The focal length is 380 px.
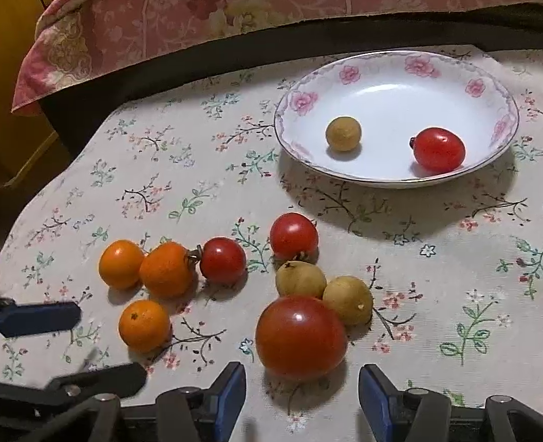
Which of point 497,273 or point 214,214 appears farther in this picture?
point 214,214

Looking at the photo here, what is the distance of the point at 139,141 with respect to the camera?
0.393 meters

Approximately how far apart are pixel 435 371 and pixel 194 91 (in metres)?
0.394

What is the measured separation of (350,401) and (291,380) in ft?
0.107

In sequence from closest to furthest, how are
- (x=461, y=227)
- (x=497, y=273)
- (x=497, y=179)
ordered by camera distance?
1. (x=497, y=273)
2. (x=461, y=227)
3. (x=497, y=179)

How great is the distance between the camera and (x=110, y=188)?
348mm

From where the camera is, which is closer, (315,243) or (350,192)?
(315,243)

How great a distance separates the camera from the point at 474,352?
6.37 inches

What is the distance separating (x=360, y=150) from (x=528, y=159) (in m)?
0.128

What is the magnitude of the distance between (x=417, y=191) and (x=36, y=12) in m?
1.047

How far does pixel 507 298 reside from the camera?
0.571ft

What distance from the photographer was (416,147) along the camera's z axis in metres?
0.234

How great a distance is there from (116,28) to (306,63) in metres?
0.250

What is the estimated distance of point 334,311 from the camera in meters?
0.183

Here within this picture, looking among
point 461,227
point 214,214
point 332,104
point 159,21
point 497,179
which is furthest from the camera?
point 159,21

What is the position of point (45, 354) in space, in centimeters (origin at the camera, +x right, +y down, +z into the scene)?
(-17.0, 9.1, 23.6)

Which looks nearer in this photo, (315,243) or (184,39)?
(315,243)

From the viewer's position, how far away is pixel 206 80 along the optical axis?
0.438m

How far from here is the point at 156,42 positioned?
1.374 feet

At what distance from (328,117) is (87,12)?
0.372m

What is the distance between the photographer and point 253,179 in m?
0.295

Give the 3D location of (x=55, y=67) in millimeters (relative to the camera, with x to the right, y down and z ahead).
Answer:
(-310, -231, 457)

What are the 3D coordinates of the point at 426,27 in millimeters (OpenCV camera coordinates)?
(151, -206, 336)
